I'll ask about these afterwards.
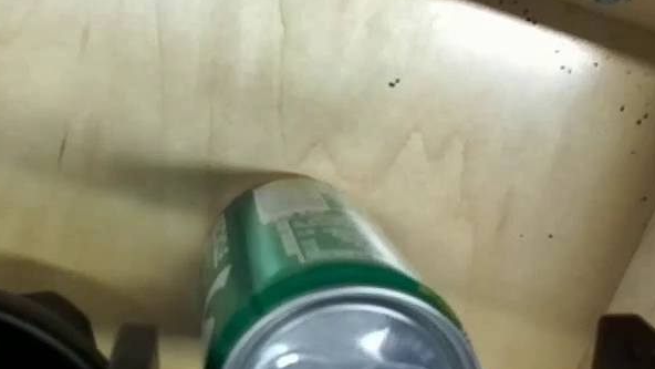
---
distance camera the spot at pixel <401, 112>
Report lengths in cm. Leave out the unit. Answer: 24.5
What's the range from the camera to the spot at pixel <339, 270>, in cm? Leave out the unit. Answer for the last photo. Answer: 15.9
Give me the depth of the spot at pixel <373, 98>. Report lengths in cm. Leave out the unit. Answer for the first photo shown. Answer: 24.3
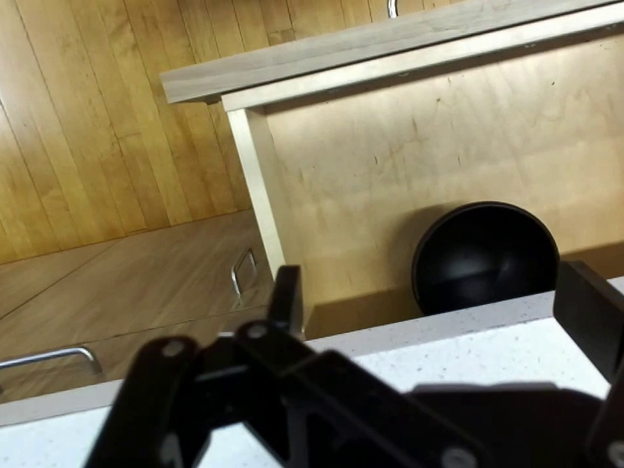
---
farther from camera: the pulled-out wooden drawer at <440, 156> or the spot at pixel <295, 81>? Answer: pulled-out wooden drawer at <440, 156>
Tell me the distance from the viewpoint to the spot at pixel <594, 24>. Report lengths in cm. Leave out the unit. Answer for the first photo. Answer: 24.6
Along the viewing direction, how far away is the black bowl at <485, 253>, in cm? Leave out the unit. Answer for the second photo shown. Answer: 40.2
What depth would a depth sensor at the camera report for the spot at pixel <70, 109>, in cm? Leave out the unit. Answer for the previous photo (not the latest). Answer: 23.3
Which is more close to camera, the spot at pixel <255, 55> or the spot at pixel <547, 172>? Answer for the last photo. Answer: spot at pixel <255, 55>
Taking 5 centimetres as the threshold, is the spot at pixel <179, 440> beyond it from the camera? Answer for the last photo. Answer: Yes
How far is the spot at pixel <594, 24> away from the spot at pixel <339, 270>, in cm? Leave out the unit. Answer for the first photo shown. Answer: 12.9
